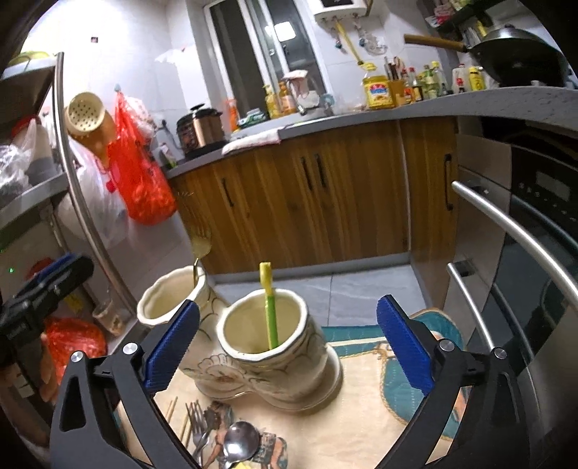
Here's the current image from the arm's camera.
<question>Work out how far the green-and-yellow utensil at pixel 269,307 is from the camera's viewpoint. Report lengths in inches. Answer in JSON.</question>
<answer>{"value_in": 7.6}</answer>
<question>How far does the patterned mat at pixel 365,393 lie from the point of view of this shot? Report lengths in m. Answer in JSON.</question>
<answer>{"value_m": 0.184}</answer>
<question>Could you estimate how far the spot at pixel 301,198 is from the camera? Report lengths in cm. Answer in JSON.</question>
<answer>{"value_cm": 100.0}</answer>
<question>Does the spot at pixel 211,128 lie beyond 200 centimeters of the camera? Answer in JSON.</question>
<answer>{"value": false}</answer>
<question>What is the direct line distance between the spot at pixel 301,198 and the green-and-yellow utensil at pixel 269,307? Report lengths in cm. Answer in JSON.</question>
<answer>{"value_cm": 84.5}</answer>
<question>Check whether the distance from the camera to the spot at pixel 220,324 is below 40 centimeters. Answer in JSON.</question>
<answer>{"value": true}</answer>
